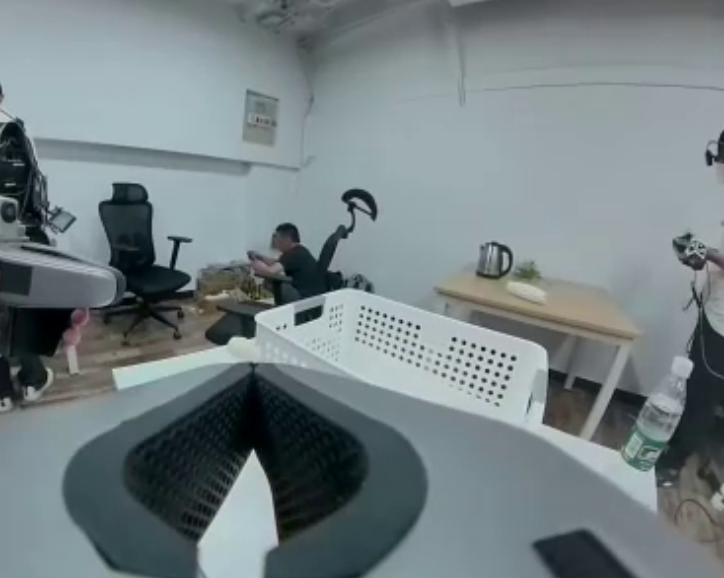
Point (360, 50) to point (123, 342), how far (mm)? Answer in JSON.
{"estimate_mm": 3645}
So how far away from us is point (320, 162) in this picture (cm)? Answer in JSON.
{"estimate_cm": 327.0}
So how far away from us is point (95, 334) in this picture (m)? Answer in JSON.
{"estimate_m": 1.698}
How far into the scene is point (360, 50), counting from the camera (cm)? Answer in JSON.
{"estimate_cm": 266.4}
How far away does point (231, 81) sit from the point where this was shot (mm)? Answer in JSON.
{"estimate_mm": 2305}
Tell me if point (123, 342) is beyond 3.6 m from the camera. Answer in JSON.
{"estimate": false}
